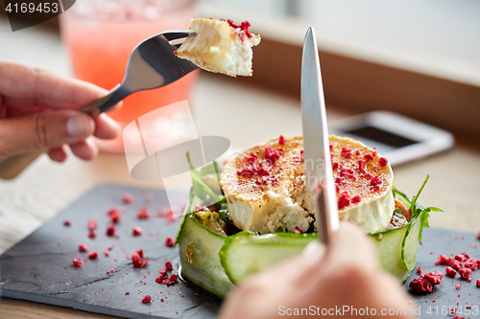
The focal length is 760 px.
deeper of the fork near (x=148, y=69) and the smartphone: The smartphone.
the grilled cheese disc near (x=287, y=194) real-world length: 8.5 centimeters.
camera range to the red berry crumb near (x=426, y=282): 38.2 centimeters.
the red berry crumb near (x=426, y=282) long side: 1.7 centimeters.
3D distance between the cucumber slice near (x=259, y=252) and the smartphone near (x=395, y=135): 28.3 centimeters.
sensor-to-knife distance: 35.3 centimeters.
